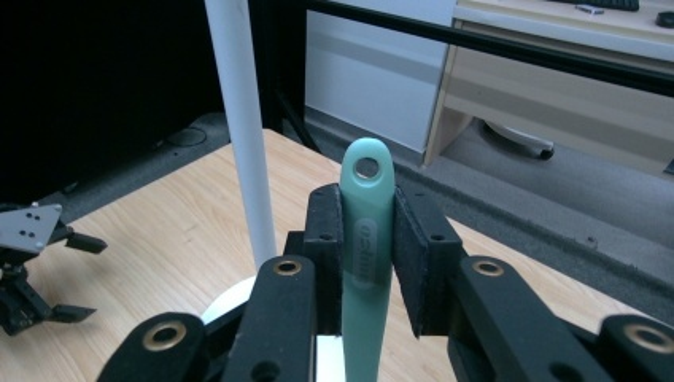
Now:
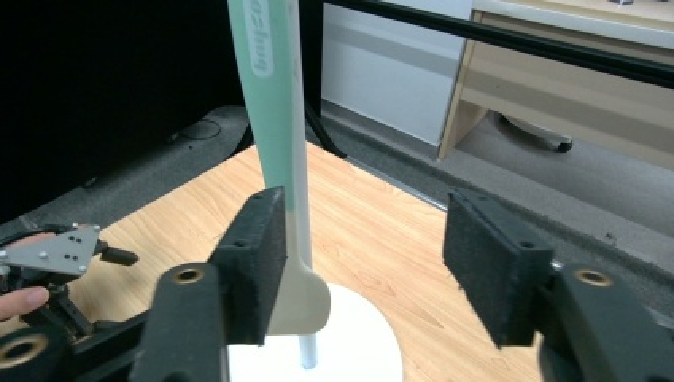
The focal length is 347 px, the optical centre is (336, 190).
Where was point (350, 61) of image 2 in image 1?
[334, 69]
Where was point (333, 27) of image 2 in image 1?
[317, 36]
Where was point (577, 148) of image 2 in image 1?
[559, 155]
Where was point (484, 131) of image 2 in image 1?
[468, 139]
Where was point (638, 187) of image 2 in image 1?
[617, 192]
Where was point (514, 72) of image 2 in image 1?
[495, 79]
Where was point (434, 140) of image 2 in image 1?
[419, 147]
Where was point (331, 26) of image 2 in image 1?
[315, 34]
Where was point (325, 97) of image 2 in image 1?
[310, 105]
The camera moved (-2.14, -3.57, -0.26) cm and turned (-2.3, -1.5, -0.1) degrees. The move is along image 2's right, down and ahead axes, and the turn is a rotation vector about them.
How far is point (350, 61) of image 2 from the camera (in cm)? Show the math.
Same point in image 1: (334, 69)
Lens distortion: small
Without the rotation = (334, 69) rotated by (2.3, 1.5, 0.1) degrees = (343, 53)
Disparity in y = 53 − 61 = -8 px, too small to triangulate
Depth by eye ≈ 166.1 cm
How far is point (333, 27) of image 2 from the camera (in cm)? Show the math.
Same point in image 1: (317, 36)
Lens distortion: small
Without the rotation = (317, 36) rotated by (2.3, 1.5, 0.1) degrees = (326, 19)
Disparity in y = 19 − 27 = -8 px, too small to triangulate
Depth by eye ≈ 161.7 cm
